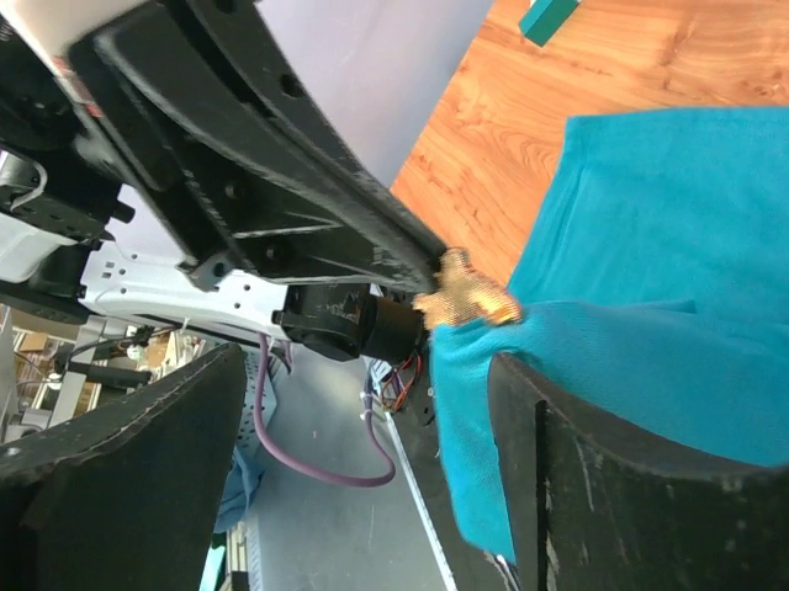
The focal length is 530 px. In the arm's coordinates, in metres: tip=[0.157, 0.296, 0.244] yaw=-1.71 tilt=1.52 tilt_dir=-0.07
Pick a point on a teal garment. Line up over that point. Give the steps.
Teal garment: at (730, 214)
Spot straight below the gripper: (769, 479)
Error right in the picture ≈ 0.034 m, ignoring height (the point only appears left of the landing spot because of the viewpoint)
Error up in the picture ≈ 0.144 m
Picture right, in the arm's axes = (cos(yaw), sin(yaw)) = (cos(-1.71), sin(-1.71)) = (-0.139, -0.990)
Picture up, in the arm's axes = (-sin(yaw), cos(yaw)) = (0.990, -0.139)
Move = error right · picture right + error up · picture up = 0.034 · (-0.139, -0.990) + 0.144 · (0.990, -0.139) = (0.138, -0.054) m
Goal = tip + move = (0.157, 0.296) + (0.138, -0.054) = (0.295, 0.242) m
Length of the move = √(0.138² + (-0.054)²) = 0.148 m
Already lined up (within 0.02 m)? 0.148 ≥ 0.02, so no
